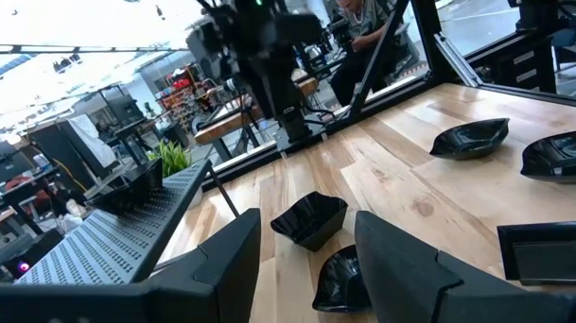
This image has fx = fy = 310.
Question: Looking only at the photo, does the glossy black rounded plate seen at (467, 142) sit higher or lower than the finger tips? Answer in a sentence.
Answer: In the photo, the glossy black rounded plate seen at (467, 142) appears higher than the finger tips.

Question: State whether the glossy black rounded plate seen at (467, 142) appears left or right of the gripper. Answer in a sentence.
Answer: Relative to the end effector, the glossy black rounded plate seen at (467, 142) falls on the right.

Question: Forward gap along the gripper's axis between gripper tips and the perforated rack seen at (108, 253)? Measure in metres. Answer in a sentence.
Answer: The forward distance from the fingertips along the gripper's pointing direction to the perforated rack seen at (108, 253) is 0.178 metres.

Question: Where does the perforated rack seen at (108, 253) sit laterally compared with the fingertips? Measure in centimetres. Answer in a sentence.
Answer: In the left-right direction, the perforated rack seen at (108, 253) is displaced from the claw by 20.1 centimetres to the left.

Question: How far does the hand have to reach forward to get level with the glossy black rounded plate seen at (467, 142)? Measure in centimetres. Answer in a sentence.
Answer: Depth-wise, along the approach, the glossy black rounded plate seen at (467, 142) lies in front of the fingers by 31.0 centimetres.

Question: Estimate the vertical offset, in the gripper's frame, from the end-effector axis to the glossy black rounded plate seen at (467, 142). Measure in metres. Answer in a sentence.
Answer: The gripper's vertical error to the glossy black rounded plate seen at (467, 142), expressed in its own frame, is 0.047 metres down.

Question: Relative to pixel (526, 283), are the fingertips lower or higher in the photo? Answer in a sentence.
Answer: The fingertips are higher in the photo.

